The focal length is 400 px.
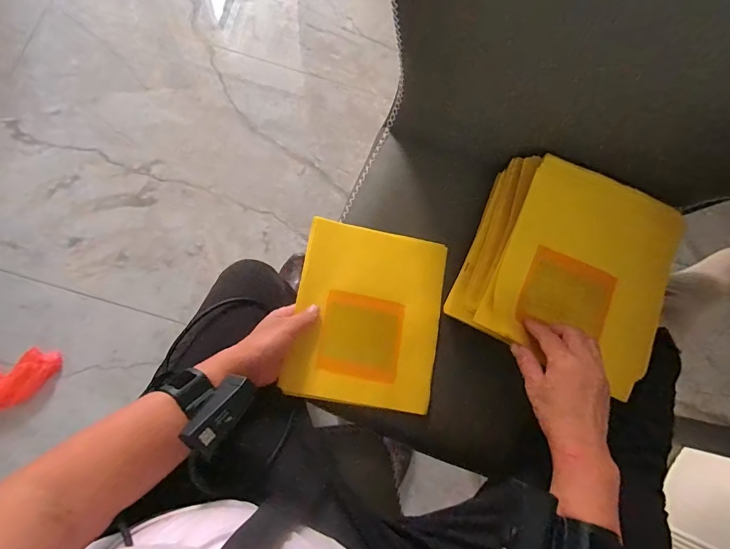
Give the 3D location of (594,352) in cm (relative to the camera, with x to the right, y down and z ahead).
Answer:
(22.8, 7.8, 41.3)

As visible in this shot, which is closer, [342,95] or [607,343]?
[607,343]

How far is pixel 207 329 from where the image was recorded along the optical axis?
45.9cm

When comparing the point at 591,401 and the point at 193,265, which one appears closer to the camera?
the point at 591,401

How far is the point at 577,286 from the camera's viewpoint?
49.3cm

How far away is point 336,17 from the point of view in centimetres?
115.8

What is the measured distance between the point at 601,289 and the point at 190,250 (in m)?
0.877

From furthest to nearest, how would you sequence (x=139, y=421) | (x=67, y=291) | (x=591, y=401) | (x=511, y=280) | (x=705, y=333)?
(x=705, y=333), (x=67, y=291), (x=511, y=280), (x=591, y=401), (x=139, y=421)

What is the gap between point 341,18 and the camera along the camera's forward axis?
116.0cm

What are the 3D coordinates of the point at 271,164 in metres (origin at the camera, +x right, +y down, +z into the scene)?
(-0.255, -0.300, 1.060)

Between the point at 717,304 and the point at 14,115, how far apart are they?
6.784 feet

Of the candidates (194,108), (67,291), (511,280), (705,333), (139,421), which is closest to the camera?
(139,421)

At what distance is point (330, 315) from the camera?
0.502 m

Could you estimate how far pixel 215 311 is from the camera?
1.524ft

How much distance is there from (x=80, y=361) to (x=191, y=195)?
1.590 ft

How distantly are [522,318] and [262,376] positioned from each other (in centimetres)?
31.1

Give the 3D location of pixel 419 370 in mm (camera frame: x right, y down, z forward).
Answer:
(68, 123, 517)

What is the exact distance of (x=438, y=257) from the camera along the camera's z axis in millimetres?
546

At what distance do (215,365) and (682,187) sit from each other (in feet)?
2.035

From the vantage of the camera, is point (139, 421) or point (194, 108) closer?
point (139, 421)

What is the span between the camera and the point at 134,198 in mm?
989

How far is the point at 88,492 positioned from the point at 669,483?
1.270m

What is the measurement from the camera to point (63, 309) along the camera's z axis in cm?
95.4
